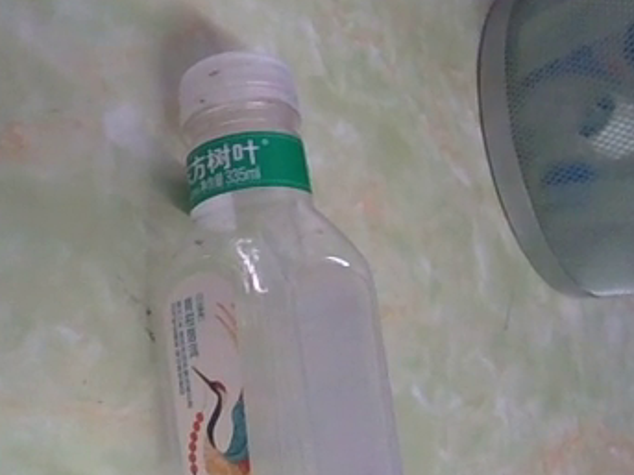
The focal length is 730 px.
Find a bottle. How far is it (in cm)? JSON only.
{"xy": [270, 342], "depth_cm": 20.4}
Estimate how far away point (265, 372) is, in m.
0.201
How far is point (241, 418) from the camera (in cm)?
19.9
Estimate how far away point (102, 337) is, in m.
0.222
